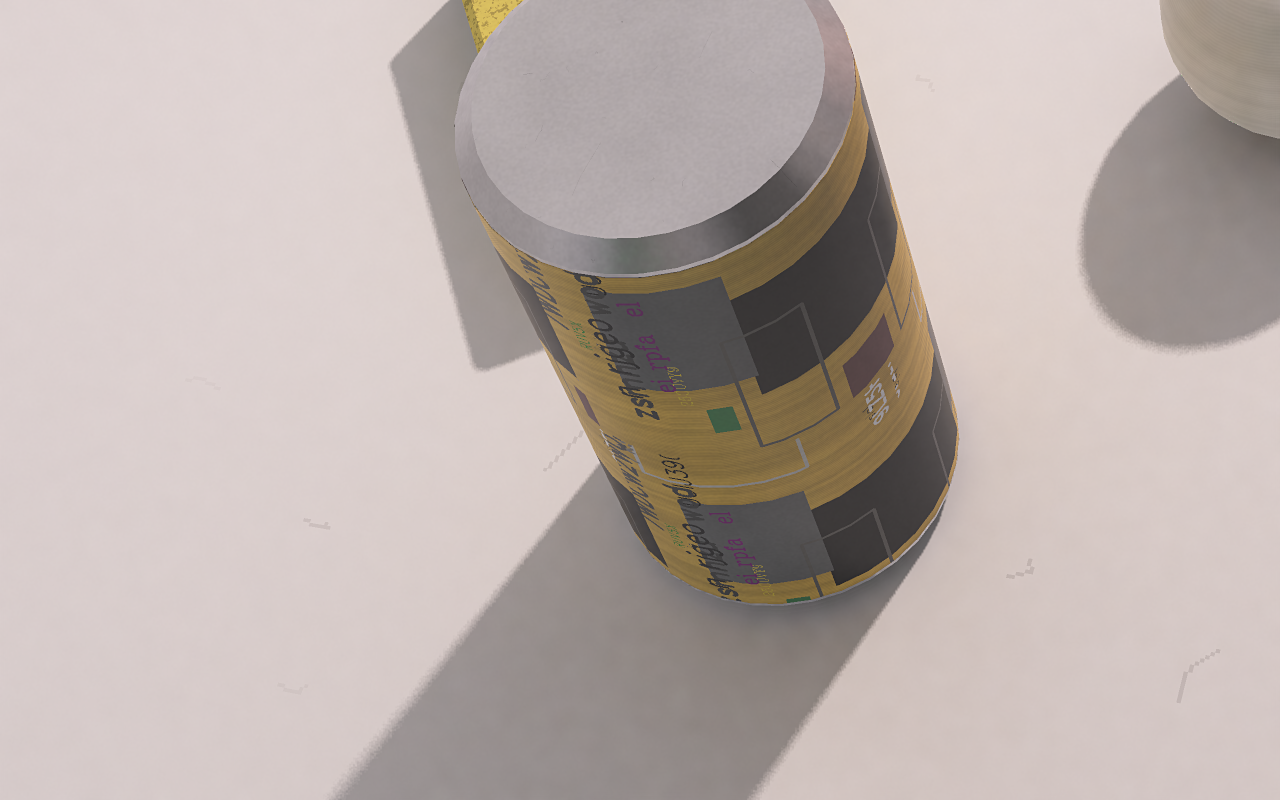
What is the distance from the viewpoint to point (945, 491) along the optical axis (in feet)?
1.903

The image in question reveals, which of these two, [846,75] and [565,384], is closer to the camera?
[846,75]

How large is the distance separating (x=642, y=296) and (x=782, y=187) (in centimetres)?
2.8

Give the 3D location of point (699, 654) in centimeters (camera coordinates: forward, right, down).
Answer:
(58.1, 1.1, 4.7)

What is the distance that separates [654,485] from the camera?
54.8cm

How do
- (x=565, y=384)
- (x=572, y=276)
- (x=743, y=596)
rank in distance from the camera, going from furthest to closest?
(x=743, y=596) → (x=565, y=384) → (x=572, y=276)

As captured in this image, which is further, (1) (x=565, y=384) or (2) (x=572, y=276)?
(1) (x=565, y=384)

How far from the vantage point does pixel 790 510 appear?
0.548 metres

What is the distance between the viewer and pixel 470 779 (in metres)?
0.579

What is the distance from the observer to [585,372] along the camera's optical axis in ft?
1.708

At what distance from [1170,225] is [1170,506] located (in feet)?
0.204

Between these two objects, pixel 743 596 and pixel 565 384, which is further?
pixel 743 596

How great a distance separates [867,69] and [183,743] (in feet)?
0.639

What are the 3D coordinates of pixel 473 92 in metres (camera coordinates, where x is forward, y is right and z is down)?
(0.504, -0.027, -0.050)

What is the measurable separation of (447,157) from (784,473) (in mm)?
149

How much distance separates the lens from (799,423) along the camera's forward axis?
1.728ft

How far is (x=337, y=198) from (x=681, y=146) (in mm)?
182

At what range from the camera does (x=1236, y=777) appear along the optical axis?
1.786 feet

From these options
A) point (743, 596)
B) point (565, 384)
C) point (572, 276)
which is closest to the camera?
point (572, 276)

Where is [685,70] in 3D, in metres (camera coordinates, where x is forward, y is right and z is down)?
(0.496, 0.007, -0.053)

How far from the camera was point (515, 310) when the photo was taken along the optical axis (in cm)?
63.1

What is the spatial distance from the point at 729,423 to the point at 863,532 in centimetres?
5.2

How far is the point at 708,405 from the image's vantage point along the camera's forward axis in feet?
1.695
